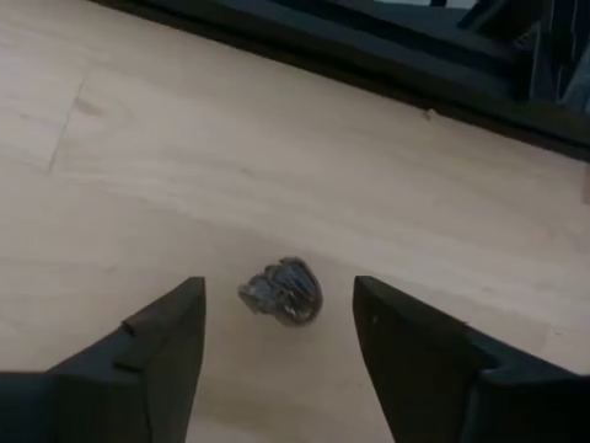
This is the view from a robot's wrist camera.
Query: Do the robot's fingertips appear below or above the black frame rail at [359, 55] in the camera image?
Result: Below
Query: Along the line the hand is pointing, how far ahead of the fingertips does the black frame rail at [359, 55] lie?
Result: 5.4 cm
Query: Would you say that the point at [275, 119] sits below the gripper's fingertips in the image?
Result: No
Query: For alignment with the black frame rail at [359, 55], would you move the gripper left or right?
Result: Right
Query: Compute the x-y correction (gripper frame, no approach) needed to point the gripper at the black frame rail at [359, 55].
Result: 3.2 cm to the right / 6.1 cm up
